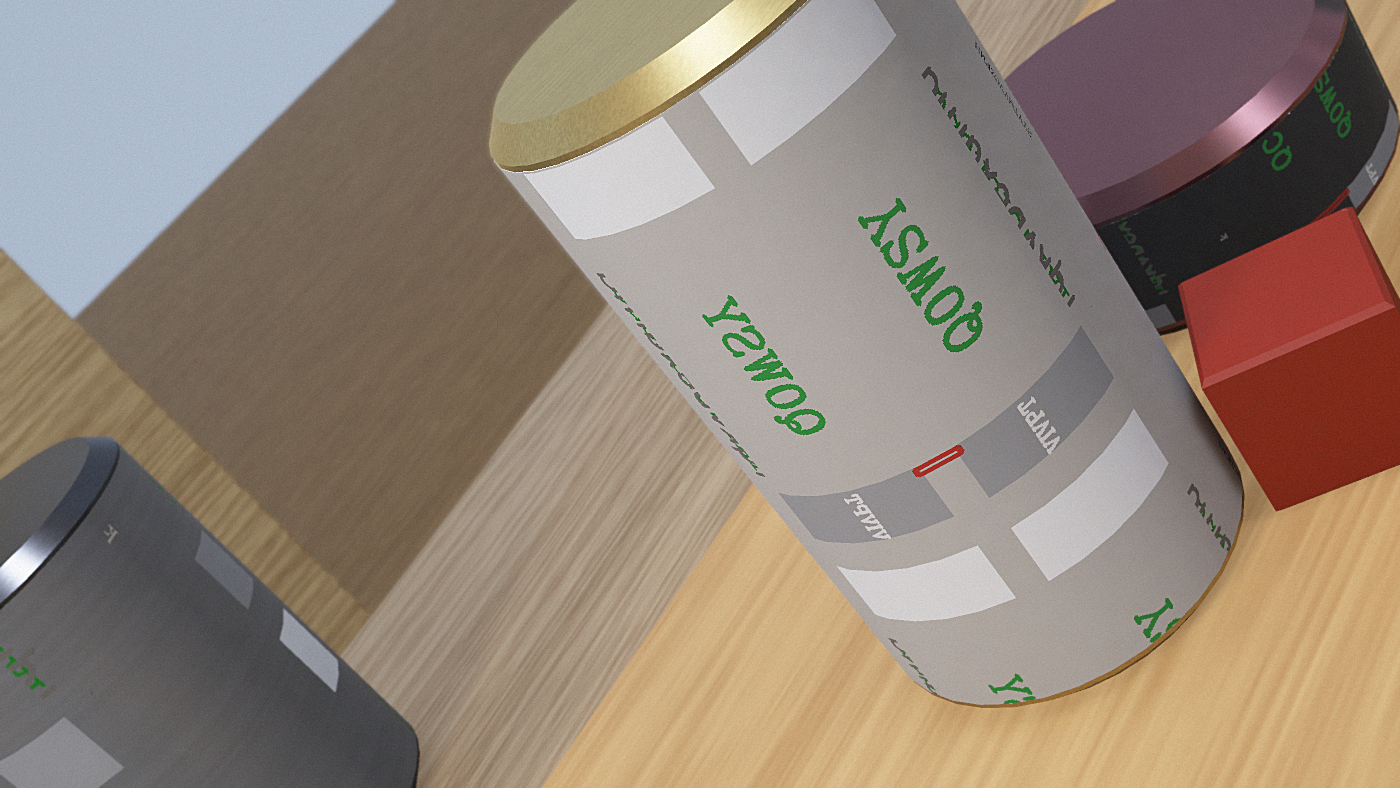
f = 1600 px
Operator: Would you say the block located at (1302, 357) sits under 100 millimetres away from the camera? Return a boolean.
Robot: False
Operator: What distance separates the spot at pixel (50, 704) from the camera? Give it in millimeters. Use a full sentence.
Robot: Relative to the camera, the spot at pixel (50, 704) sits at a depth of 321 millimetres.
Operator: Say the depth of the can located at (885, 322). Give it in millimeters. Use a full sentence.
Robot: The distance from the camera to the can located at (885, 322) is 212 millimetres.
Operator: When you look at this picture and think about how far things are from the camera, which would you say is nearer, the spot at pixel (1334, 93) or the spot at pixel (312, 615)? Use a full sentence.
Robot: Comparing the spot at pixel (1334, 93) with the spot at pixel (312, 615), the nearer to the camera is the spot at pixel (1334, 93).
